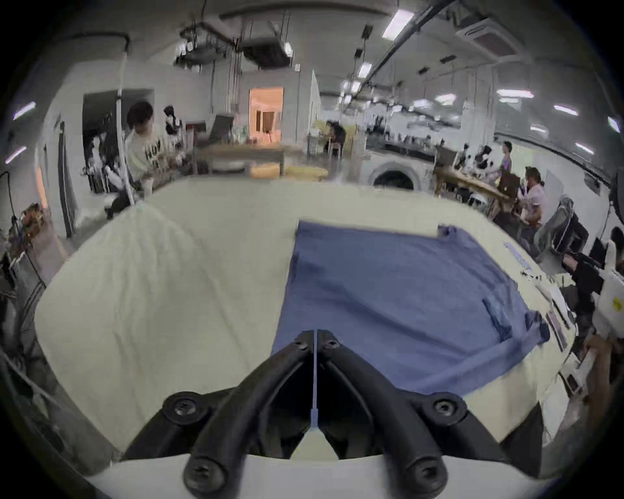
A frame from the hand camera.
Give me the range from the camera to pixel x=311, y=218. 21 inches
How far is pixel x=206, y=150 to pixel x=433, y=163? 62 inches
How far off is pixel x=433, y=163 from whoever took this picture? 44 inches
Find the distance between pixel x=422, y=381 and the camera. 7 inches
